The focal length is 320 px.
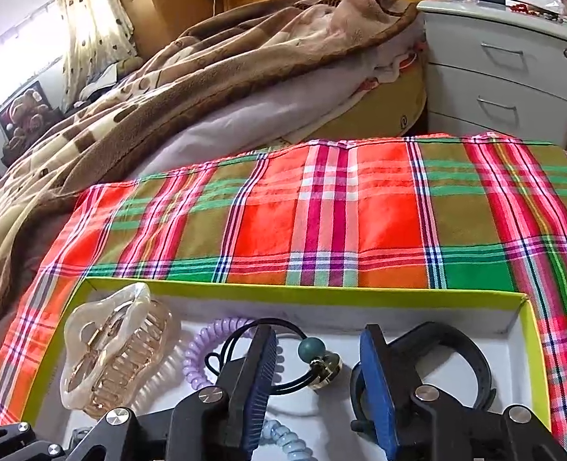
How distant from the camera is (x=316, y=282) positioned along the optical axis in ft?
0.593

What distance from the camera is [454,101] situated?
65.4cm

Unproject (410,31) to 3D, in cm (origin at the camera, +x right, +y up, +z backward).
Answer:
(29.9, 50.6, -62.7)

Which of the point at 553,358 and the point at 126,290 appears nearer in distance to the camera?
the point at 553,358

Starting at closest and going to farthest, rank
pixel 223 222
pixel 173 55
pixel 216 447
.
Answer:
pixel 216 447
pixel 223 222
pixel 173 55

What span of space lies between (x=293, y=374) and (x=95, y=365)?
0.373 ft

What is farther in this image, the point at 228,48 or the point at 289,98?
the point at 228,48

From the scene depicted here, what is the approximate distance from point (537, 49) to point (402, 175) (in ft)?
1.893

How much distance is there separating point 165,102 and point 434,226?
0.498 metres

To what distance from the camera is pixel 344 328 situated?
0.148 metres

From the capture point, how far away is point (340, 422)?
0.120 meters

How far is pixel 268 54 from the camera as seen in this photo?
548 mm

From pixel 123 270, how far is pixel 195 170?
4.95 inches

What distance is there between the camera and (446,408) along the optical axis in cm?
6.3

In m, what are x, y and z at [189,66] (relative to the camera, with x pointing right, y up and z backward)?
(-0.306, 0.520, -0.868)

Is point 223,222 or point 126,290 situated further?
point 223,222

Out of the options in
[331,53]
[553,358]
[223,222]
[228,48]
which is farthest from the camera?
[228,48]

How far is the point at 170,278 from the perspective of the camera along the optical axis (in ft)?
0.716

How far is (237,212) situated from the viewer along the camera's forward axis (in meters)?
0.232

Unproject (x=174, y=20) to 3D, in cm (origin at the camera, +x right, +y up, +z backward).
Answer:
(-67.5, 125.7, -149.1)

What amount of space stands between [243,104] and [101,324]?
0.433 meters

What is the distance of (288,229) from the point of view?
20.8cm

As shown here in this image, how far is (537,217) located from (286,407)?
0.636 feet
